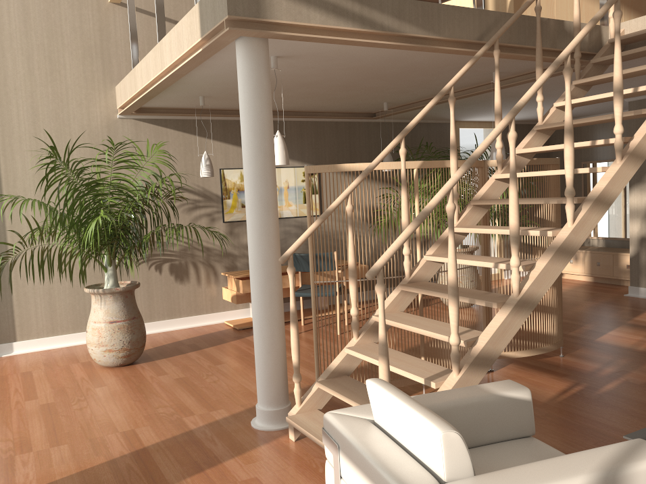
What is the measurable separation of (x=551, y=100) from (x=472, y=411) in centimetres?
553

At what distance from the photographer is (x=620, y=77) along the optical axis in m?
3.39

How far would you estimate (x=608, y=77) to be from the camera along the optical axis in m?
4.30

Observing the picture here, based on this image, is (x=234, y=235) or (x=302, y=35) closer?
(x=302, y=35)

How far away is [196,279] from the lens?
6.92 metres

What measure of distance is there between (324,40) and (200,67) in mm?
1347

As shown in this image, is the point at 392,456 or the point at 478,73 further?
the point at 478,73

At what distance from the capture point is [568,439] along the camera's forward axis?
337cm

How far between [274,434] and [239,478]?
0.57 meters

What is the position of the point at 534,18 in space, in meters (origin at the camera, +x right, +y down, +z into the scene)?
(1.59, -1.68, 4.51)

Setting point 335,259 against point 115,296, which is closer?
point 115,296

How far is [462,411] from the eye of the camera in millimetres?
2443

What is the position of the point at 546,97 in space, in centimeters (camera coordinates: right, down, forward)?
(251, -162, 673)

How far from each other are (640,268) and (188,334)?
5415 mm

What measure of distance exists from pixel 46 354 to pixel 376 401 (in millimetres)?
4786

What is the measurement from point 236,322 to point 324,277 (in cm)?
114

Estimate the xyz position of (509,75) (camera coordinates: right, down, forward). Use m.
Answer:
(1.76, -1.58, 5.66)

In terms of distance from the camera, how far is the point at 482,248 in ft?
15.0

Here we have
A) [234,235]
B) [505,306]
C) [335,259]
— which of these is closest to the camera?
[505,306]

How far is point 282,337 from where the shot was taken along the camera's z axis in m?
3.77

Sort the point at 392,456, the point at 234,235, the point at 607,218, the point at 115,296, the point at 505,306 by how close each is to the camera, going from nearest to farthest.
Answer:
the point at 392,456, the point at 505,306, the point at 115,296, the point at 234,235, the point at 607,218

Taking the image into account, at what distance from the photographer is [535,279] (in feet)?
10.2

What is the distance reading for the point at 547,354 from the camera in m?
5.08
